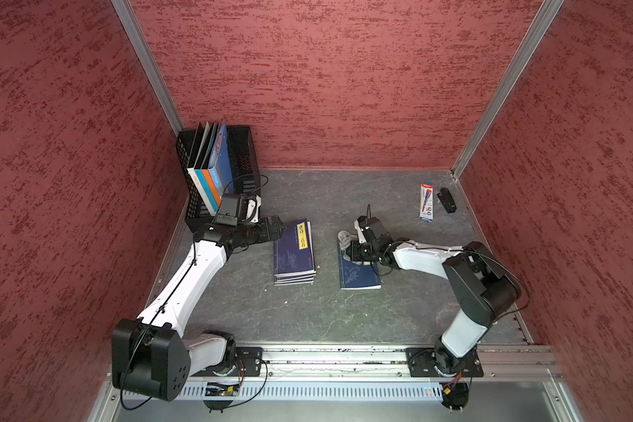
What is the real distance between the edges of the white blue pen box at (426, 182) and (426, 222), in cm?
19.2
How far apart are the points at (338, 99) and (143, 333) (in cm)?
87.3
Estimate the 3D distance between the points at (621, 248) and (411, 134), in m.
0.690
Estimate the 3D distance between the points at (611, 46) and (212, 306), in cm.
124.1
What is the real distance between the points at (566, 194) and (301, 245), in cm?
76.9
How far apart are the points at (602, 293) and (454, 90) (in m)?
0.713
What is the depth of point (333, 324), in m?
0.826
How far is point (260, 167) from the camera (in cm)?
125.7
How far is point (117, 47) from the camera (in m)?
0.773
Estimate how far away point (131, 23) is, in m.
0.782
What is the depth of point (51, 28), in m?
0.571
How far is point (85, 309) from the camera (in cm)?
66.5
